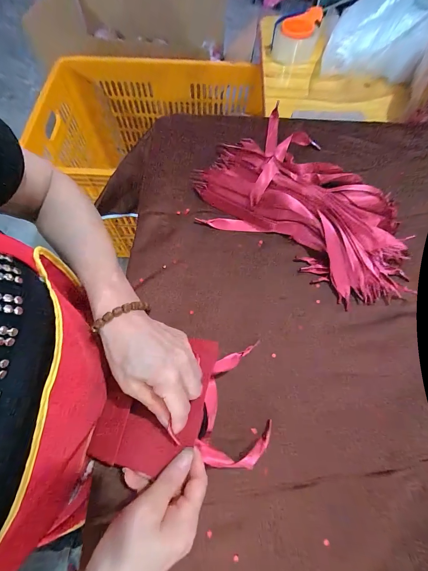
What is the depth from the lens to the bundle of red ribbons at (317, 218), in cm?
40.6
